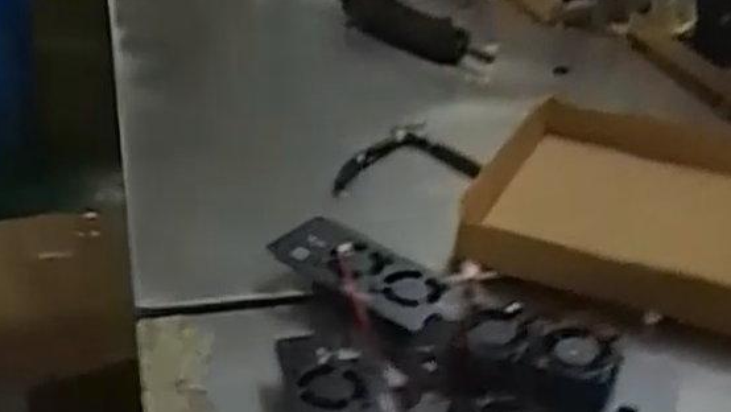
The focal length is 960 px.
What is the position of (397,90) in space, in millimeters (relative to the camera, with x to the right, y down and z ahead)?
(33, -127, 1111)

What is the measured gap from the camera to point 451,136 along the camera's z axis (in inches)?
37.40

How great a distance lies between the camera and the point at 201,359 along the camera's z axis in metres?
0.559

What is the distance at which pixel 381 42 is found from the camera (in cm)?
113.0

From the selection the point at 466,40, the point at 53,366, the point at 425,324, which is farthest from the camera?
the point at 53,366

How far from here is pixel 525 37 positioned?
125.4cm

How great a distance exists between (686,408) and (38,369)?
4.628 feet

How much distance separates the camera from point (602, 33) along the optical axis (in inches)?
46.87

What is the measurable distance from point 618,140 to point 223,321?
40.2cm

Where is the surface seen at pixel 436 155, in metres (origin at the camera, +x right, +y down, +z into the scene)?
(0.057, -0.041, 0.829)

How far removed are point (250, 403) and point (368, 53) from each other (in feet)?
2.299

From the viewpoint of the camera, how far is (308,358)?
53.5 centimetres

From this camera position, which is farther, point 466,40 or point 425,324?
point 466,40

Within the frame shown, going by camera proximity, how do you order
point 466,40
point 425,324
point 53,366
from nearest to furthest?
point 425,324, point 466,40, point 53,366

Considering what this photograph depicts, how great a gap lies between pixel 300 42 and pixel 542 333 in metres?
0.829

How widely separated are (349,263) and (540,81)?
20.16 inches

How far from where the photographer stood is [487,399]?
0.490m

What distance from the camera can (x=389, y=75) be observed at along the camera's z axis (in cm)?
111.6

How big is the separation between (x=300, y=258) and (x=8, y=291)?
1353mm

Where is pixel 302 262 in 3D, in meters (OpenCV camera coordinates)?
(-0.041, 0.036, 0.623)

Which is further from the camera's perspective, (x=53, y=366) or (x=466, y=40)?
(x=53, y=366)

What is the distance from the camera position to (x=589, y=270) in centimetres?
62.5
